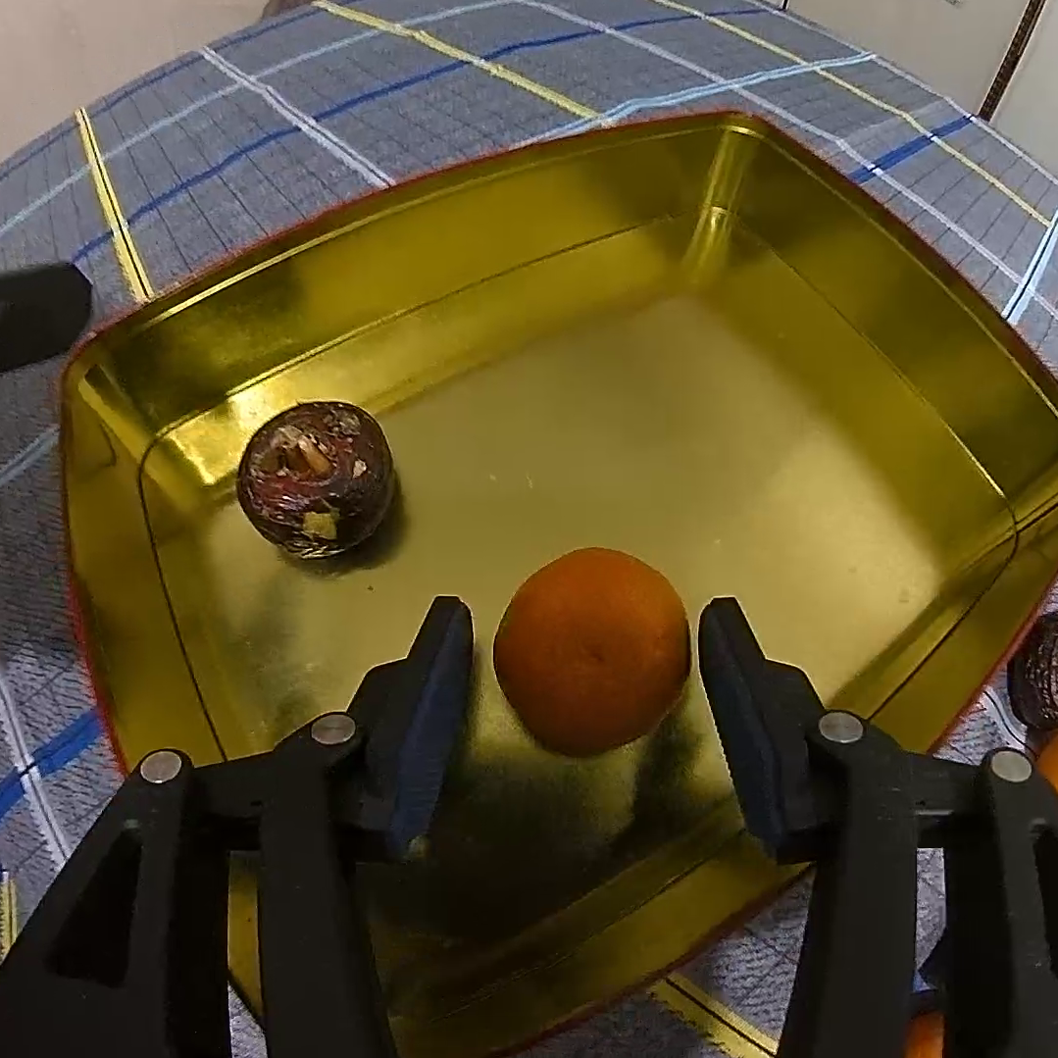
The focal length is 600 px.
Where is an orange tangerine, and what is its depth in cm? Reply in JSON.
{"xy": [592, 648], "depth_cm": 10.5}
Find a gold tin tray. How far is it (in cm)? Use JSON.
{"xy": [930, 303], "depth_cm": 16.3}
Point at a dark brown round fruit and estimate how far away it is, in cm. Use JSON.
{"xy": [316, 476], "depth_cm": 12.9}
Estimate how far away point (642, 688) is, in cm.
10.5
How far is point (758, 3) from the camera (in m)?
0.43
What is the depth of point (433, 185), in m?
0.15
